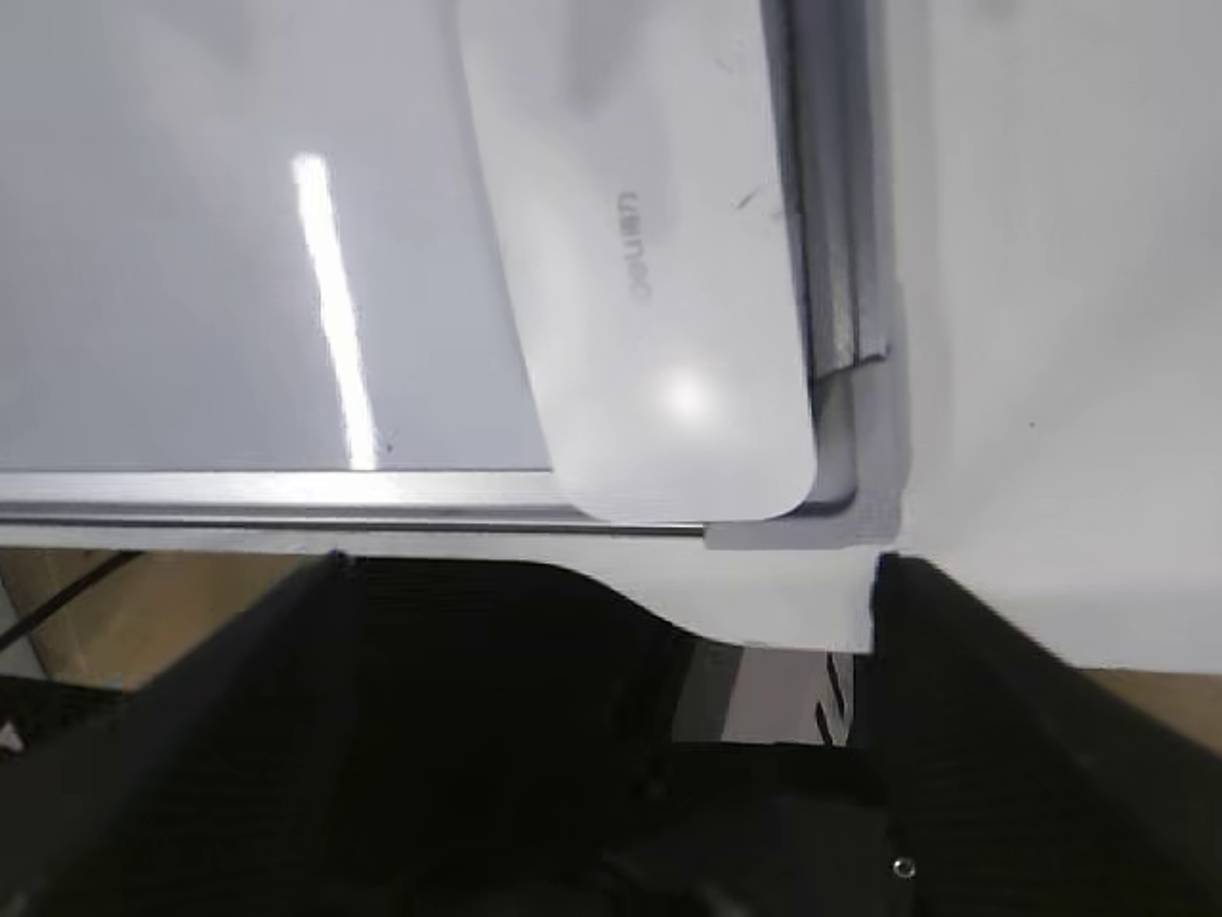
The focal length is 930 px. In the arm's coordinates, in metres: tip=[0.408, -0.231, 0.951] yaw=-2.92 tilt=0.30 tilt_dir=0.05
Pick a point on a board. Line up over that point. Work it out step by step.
Board: pixel (230, 287)
Spot straight below the gripper: (720, 396)
Error right in the picture ≈ -0.145 m
Error up in the picture ≈ 0.006 m
Picture right, in the arm's axes = (cos(yaw), sin(yaw)) = (cos(-2.92), sin(-2.92)) = (-0.976, -0.220)
Picture up, in the arm's axes = (-sin(yaw), cos(yaw)) = (0.220, -0.976)
Move = error right × picture right + error up × picture up = -0.145 × (-0.976, -0.220) + 0.006 × (0.220, -0.976) = (0.143, 0.026) m
Target = tip + move = (0.408, -0.231) + (0.143, 0.026) = (0.551, -0.205) m
Distance to move = √(0.143² + 0.026²) = 0.145 m
Lined up before the move (within 0.02 m)? 0.145 ≥ 0.02, so no
